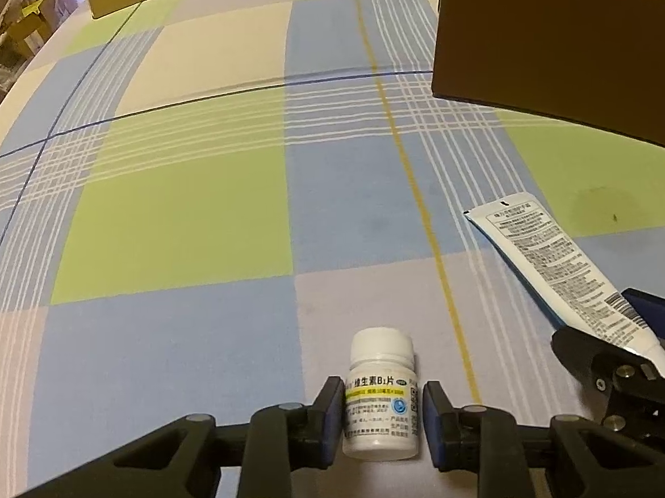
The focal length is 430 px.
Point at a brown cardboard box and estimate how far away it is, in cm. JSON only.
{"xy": [564, 22], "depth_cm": 21.0}
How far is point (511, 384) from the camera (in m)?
0.18
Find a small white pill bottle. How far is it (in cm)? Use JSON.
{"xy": [381, 385], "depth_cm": 14.3}
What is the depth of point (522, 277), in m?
0.21
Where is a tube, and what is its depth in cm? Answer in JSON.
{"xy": [517, 224], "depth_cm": 21.9}
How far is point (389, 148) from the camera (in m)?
0.25
